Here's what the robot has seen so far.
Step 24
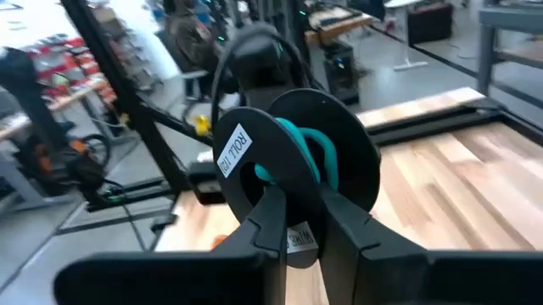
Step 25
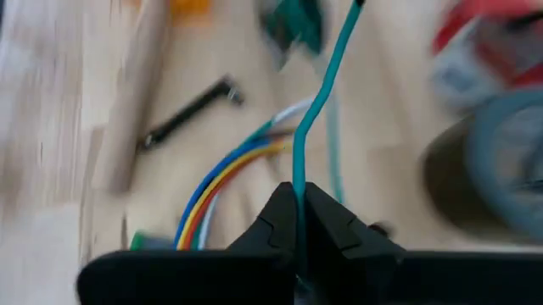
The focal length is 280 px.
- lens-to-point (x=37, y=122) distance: 0.28 m
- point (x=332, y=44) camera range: 0.28 m
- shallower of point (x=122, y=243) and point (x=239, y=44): Point (x=122, y=243)
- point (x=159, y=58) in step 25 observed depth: 0.28 m
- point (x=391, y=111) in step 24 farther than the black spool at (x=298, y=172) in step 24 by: 0.63 m
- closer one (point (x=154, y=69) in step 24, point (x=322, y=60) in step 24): Point (x=322, y=60) in step 24
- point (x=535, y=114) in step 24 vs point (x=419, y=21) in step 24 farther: Point (x=419, y=21) in step 24
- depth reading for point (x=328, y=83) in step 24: 2.61 m
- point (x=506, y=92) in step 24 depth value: 2.07 m
